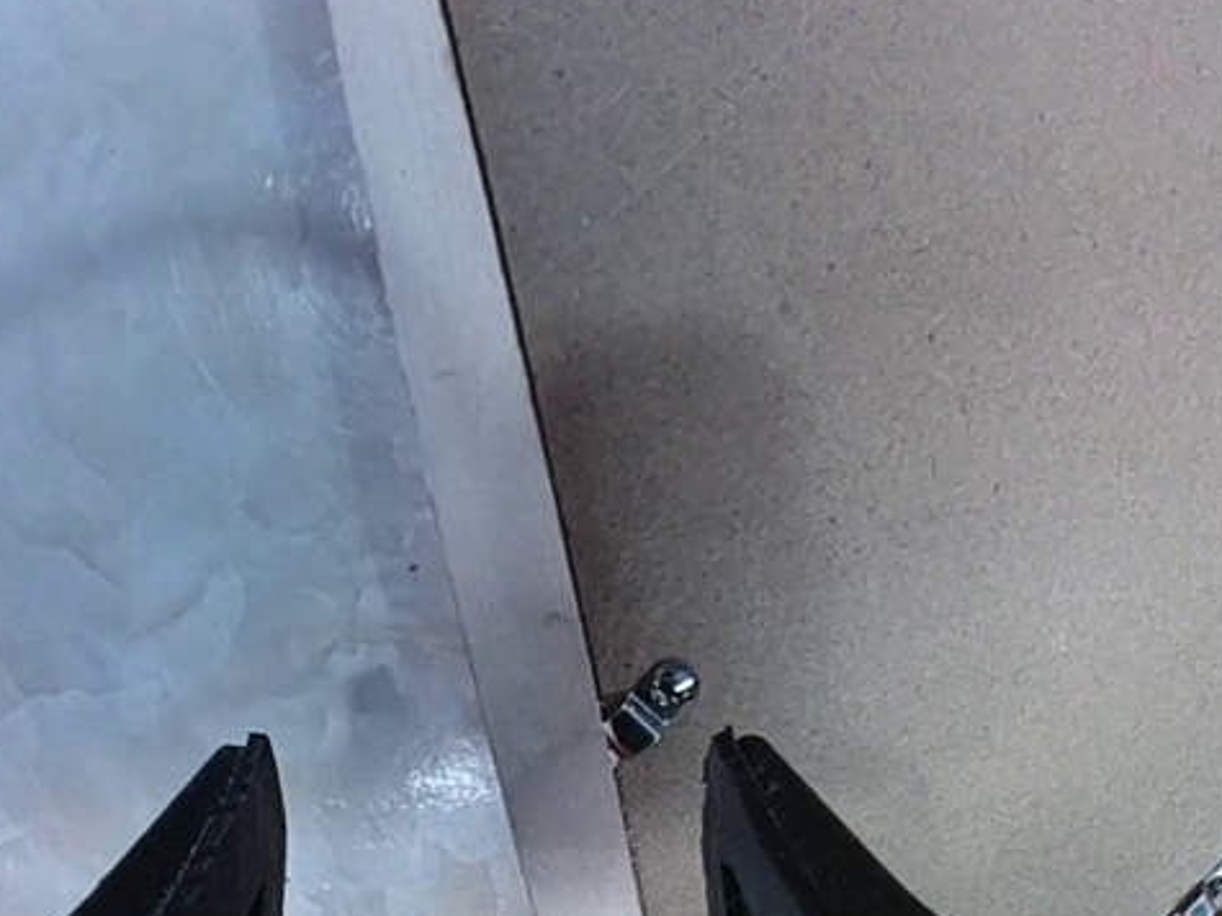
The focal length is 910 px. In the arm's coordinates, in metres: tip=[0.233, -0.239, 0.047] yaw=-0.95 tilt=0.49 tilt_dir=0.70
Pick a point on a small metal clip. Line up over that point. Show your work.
Small metal clip: at (639, 714)
Where the gripper would land: (498, 691)
Error right in the image: about 0.022 m
Error up in the image: about -0.004 m
Image right, in the arm's axes = (cos(yaw), sin(yaw)) = (cos(-0.95), sin(-0.95)) = (0.582, -0.813)
Image up, in the arm's axes = (-sin(yaw), cos(yaw)) = (0.813, 0.582)
Move = error right * image right + error up * image up = 0.022 * (0.582, -0.813) + (-0.004) * (0.813, 0.582) = (0.010, -0.020) m
New position = tip + move = (0.233, -0.239) + (0.010, -0.020) = (0.243, -0.259) m
Distance to move = sqrt(0.010^2 + (-0.020)^2) = 0.022 m
Already lined up (within 0.02 m)? 0.022 >= 0.02, so no
